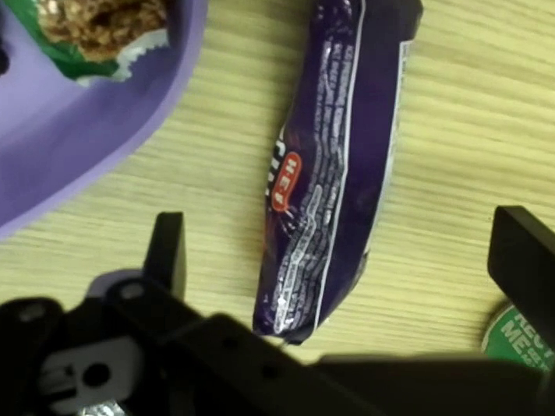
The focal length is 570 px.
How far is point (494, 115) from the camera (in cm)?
20.0
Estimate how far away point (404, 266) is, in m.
0.23
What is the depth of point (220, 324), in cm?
9.3
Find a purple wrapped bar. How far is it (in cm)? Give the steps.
Location: (335, 150)
Endpoints: (278, 137), (391, 159)
Size in pixels = sqrt((391 - 278)^2 + (159 - 137)^2) = 115 px
Real size ≈ 3.6 cm
Distance from the camera = focal length * real size / size in pixels = 570 * 3.6 / 115 = 17.8 cm
